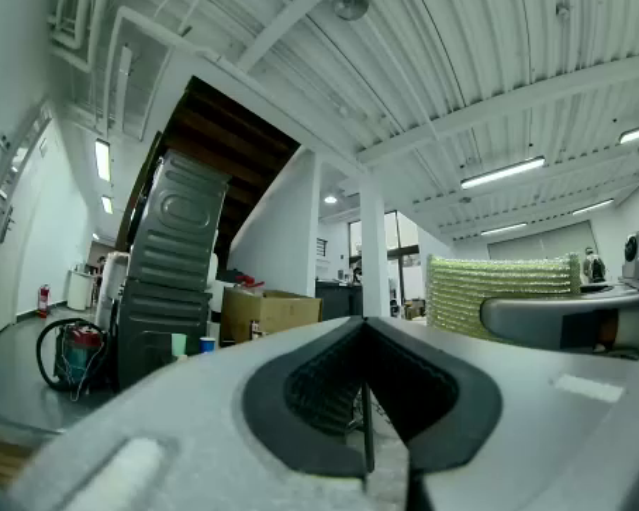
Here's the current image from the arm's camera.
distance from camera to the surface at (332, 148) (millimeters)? I'd say 2005 mm.
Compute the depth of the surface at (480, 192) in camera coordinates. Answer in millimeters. About 2764 mm.
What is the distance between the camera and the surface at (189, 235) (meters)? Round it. The depth is 1.26 m.
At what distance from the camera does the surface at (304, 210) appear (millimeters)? Close to 2062 mm.
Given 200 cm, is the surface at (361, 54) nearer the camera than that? yes
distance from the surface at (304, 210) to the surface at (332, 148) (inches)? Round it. Straight line: 28 in.
